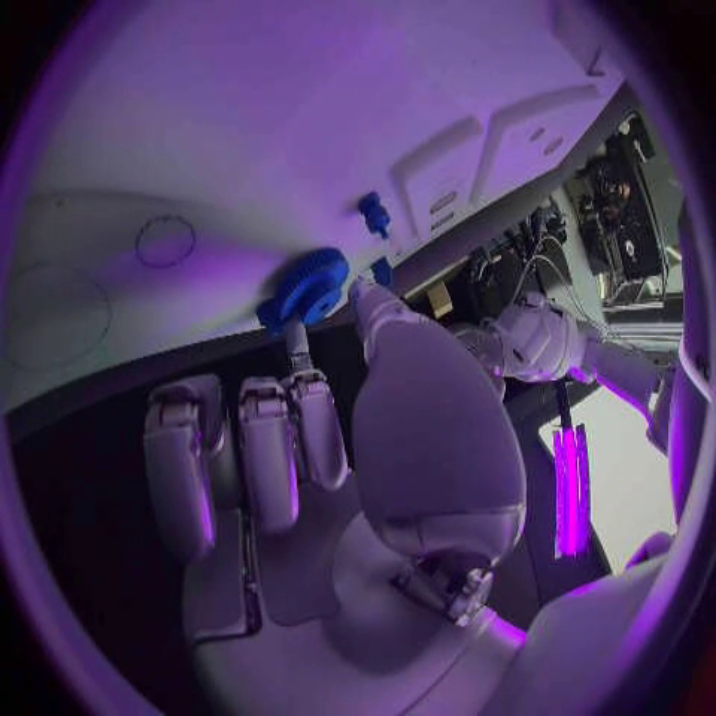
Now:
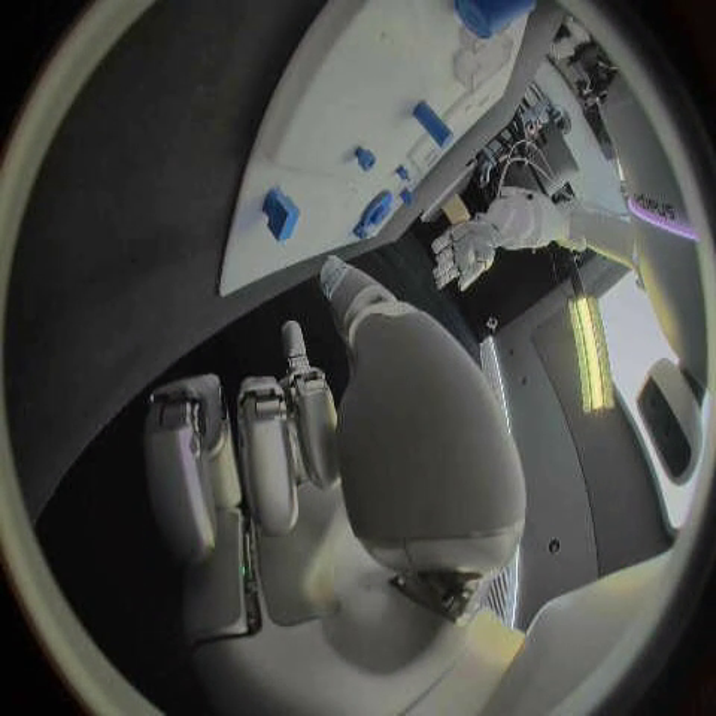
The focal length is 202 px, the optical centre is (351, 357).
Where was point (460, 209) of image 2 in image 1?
[444, 299]
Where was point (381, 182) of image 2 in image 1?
[318, 216]
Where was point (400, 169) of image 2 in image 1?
[376, 197]
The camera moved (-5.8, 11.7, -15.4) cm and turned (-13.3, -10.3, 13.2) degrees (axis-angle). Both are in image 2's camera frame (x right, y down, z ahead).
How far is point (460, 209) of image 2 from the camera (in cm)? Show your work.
Same point in image 1: (444, 299)
Lens distortion: too large to triangulate
Depth: about 162.8 cm
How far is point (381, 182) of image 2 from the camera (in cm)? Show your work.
Same point in image 1: (318, 216)
Lens distortion: too large to triangulate
Depth: about 23.7 cm
